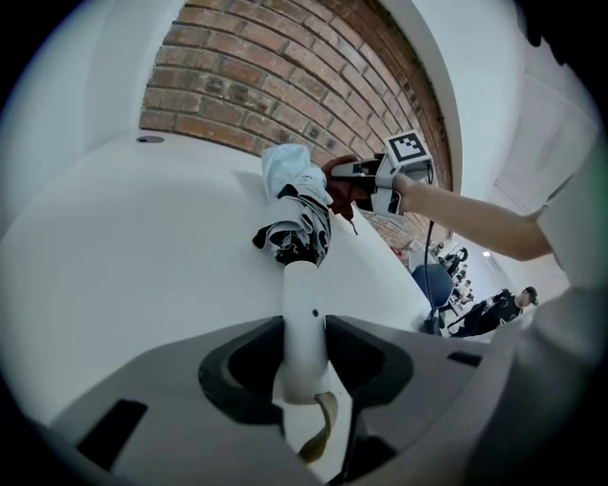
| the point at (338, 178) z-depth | 0.288 m. |
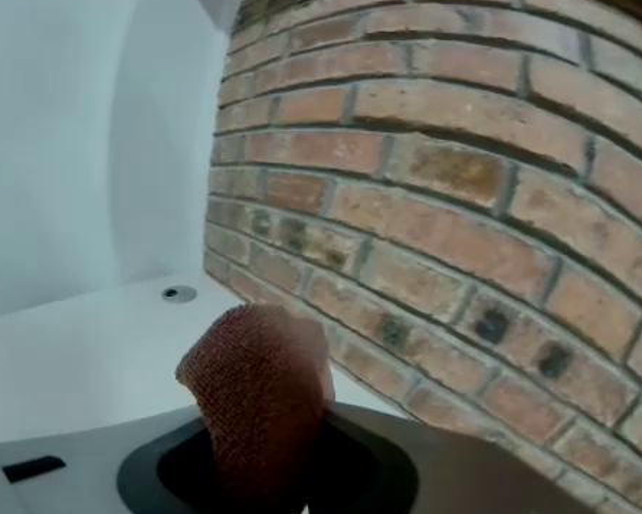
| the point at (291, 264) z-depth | 0.324 m. |
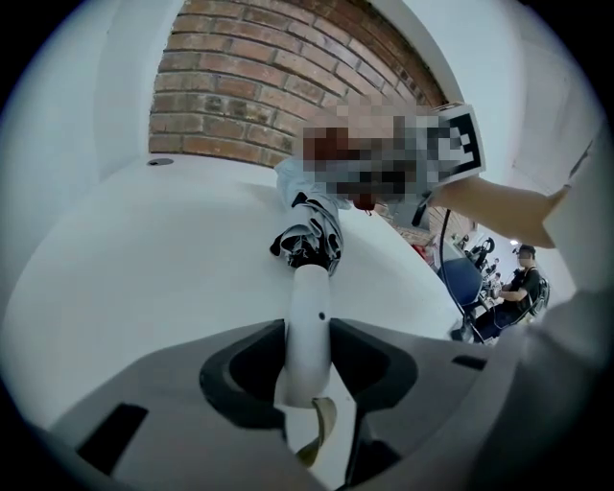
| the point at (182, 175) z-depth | 0.232 m. |
